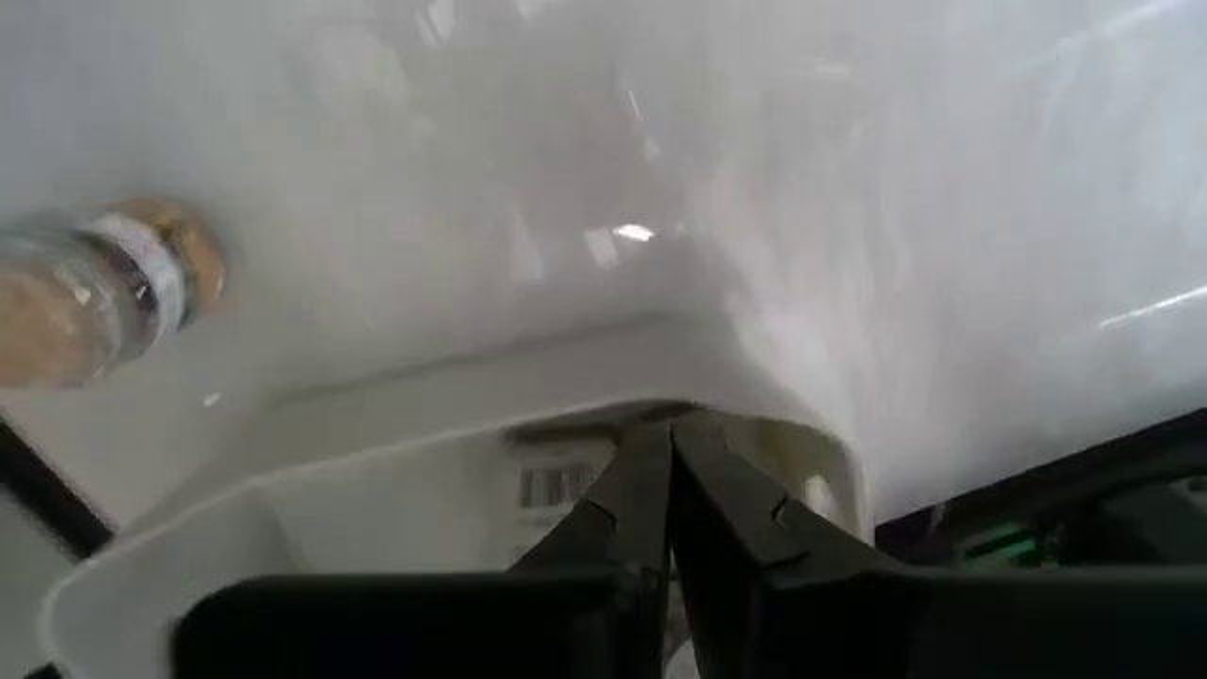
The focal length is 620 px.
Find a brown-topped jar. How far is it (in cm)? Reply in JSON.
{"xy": [95, 293], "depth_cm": 14.6}
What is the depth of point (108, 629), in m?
0.156
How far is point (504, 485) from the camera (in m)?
0.230
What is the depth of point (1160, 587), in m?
0.035
